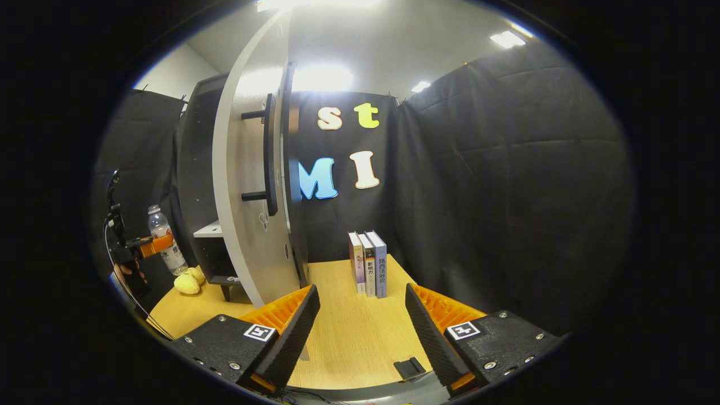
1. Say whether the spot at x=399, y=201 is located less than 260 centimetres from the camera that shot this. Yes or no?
yes
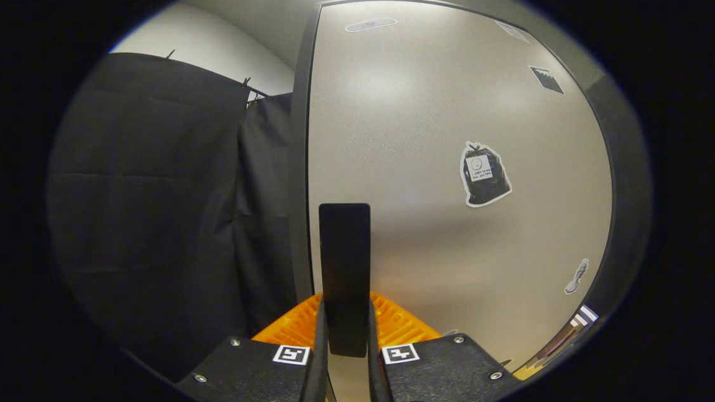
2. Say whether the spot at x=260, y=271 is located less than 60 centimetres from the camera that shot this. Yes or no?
yes
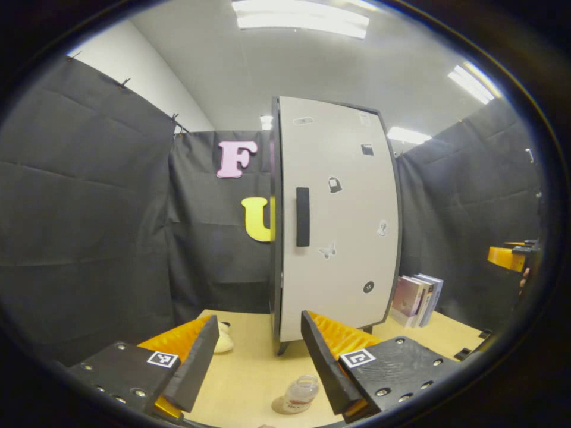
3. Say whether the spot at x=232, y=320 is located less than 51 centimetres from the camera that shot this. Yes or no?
no
